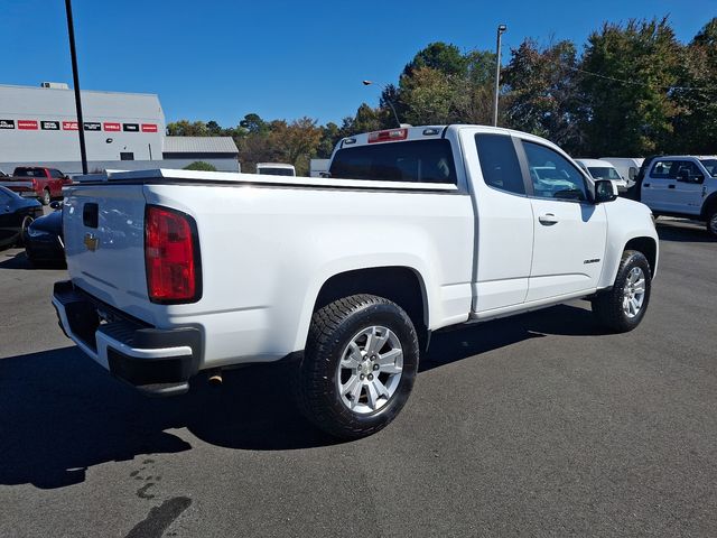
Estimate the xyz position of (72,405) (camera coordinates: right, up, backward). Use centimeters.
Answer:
(-204, -97, -373)

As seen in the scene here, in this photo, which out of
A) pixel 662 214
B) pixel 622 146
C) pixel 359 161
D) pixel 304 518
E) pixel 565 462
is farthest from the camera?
pixel 622 146

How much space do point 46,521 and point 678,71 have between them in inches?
1330

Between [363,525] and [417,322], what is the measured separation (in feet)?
5.19

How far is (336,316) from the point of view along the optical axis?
9.96 feet

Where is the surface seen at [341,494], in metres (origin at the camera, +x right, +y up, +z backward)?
(-0.09, -1.17, -2.73)

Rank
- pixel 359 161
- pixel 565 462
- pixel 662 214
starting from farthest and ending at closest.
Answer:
pixel 662 214, pixel 359 161, pixel 565 462

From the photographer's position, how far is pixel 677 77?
28.1m

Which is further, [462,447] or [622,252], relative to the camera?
[622,252]

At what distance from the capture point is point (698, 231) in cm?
1550

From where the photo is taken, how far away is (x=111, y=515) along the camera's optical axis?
254cm

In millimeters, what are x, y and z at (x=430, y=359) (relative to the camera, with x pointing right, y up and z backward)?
(658, -821, -4770)

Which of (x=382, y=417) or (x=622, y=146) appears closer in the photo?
(x=382, y=417)

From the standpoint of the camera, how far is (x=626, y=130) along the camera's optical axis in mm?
29250

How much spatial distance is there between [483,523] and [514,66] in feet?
117

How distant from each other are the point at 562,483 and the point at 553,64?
113ft

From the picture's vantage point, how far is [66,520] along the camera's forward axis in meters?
2.50

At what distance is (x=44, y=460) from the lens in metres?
3.01

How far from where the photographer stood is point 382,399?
3383mm

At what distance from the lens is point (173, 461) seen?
303 cm

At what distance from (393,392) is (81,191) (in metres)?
2.41

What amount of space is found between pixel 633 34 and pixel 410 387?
33666 millimetres

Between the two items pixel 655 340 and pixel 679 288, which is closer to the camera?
pixel 655 340
